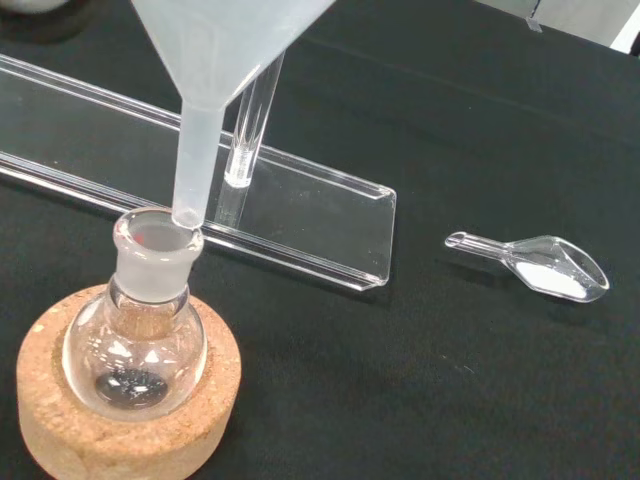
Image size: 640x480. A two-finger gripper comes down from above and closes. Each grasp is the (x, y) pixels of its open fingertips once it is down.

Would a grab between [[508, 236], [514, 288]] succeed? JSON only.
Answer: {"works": true}

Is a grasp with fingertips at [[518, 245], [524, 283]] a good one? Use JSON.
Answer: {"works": true}

